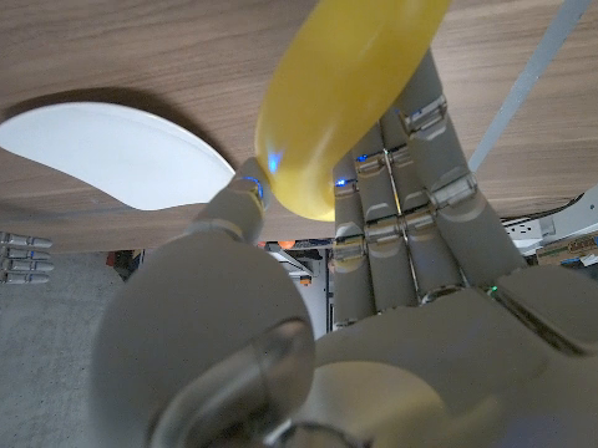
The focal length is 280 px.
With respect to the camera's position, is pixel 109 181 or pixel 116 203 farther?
pixel 116 203

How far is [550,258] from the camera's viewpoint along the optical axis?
1438mm

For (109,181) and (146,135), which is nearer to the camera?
(146,135)

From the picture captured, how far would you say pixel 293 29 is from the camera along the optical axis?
0.197 m

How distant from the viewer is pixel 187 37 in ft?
0.687

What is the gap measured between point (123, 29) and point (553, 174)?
0.515m

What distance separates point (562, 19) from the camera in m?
0.180

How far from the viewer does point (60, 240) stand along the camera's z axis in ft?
2.047

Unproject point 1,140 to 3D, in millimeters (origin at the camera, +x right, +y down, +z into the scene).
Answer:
(-279, -72, 300)

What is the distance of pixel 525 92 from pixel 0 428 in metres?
1.424

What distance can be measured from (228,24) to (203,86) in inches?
2.42

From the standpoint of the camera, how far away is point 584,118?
26.3cm

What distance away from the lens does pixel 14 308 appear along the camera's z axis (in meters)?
0.964

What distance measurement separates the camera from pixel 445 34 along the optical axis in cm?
19.5

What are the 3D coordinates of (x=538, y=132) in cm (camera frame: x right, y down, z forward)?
(26.9, -9.4, 28.5)

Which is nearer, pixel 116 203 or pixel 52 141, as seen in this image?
pixel 52 141

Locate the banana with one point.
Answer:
[340, 105]

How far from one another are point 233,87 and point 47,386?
1.258 metres
